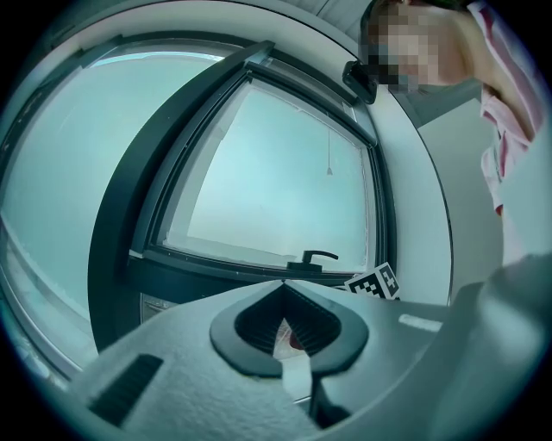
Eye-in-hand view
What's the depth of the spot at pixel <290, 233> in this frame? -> About 40.1 cm from the camera.
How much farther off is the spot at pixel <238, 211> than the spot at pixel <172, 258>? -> My estimate is 14.6 cm.
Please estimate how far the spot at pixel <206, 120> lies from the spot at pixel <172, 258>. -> I get 36.9 cm.
